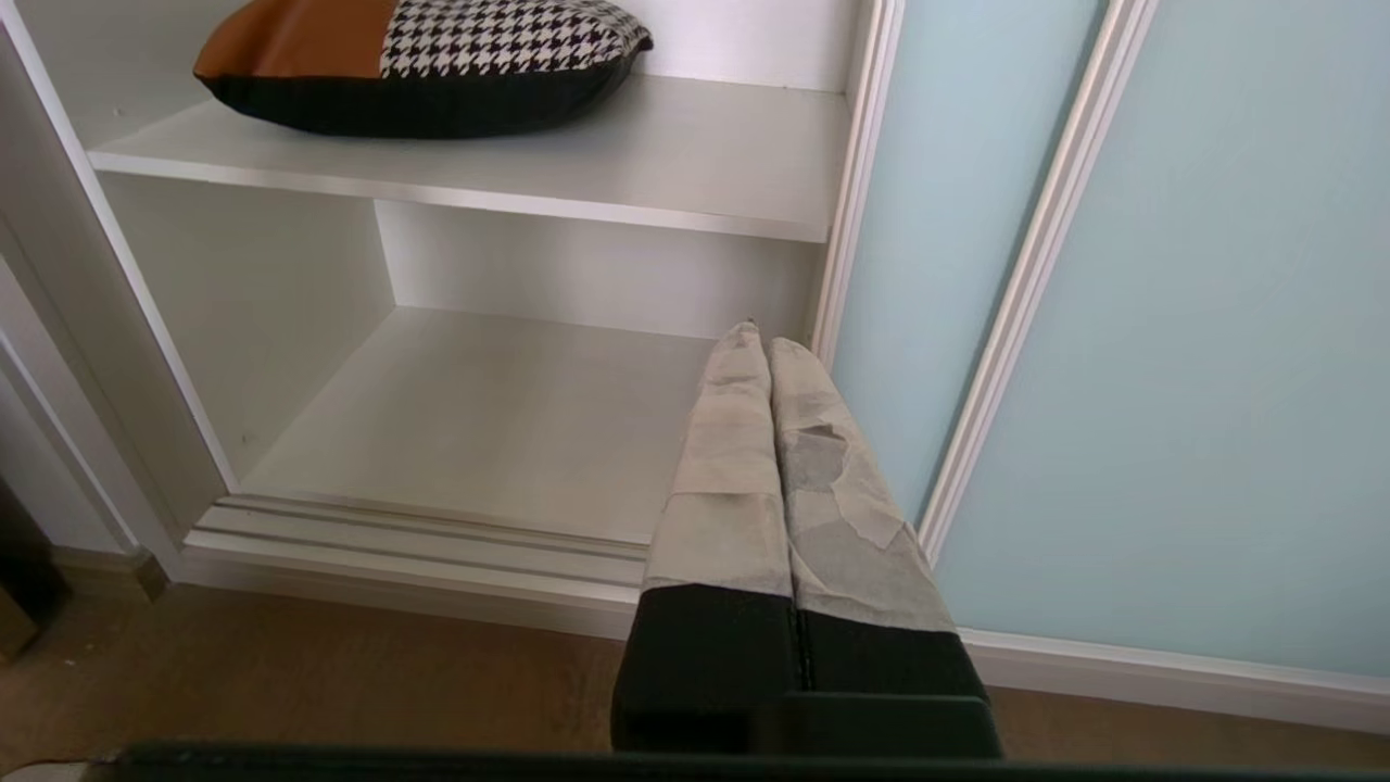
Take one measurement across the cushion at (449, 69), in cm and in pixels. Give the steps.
Actual size: about 41.5 cm
Edge pixels: (194, 69), (629, 69)
Size in pixels = 629 - 194 = 435 px
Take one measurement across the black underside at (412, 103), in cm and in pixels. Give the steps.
Actual size: about 38.2 cm
Edge pixels: (240, 112), (610, 94)
Size in pixels = sqrt((610 - 240)^2 + (112 - 94)^2) = 370 px
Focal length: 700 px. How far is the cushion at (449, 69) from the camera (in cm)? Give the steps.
Depth = focal length * actual size / size in pixels = 700 * 41.5 / 435 = 66.8 cm
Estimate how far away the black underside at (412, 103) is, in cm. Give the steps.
Depth = focal length * actual size / size in pixels = 700 * 38.2 / 370 = 72.3 cm
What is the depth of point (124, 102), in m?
0.72
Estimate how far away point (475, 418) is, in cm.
111.7
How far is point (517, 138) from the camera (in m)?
0.79
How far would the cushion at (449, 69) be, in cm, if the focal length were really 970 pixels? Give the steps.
Depth = focal length * actual size / size in pixels = 970 * 41.5 / 435 = 92.5 cm
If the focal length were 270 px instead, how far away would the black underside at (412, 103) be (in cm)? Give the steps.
Depth = focal length * actual size / size in pixels = 270 * 38.2 / 370 = 27.9 cm
